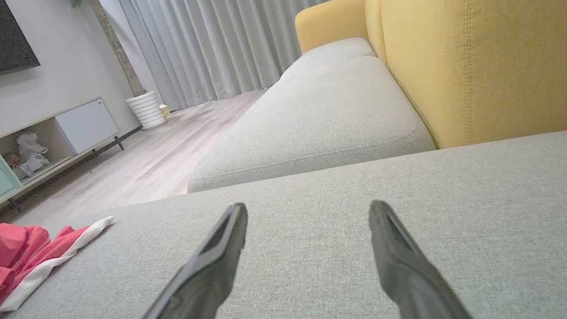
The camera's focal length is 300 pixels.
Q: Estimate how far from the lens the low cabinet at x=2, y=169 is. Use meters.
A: About 1.943 meters from the camera.
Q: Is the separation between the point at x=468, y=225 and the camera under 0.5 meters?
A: Yes
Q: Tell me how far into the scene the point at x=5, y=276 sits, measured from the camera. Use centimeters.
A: The depth is 34.7 centimeters.
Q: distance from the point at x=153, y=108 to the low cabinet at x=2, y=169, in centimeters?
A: 173.6 centimeters
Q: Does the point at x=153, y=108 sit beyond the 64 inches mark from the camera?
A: Yes
